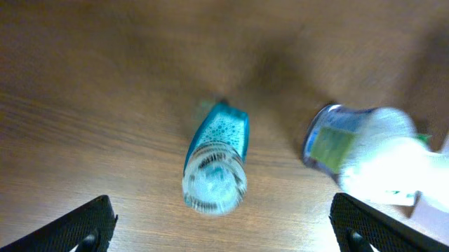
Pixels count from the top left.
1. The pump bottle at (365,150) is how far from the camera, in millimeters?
177mm.
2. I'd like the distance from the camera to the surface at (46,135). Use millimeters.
277mm.
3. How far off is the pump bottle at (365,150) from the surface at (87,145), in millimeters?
298mm.
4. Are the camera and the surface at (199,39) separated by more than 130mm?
Yes.
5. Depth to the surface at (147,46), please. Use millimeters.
269mm.
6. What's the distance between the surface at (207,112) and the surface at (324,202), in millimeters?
193mm.
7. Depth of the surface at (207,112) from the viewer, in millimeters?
279mm.
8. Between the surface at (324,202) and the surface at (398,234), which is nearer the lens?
The surface at (398,234).
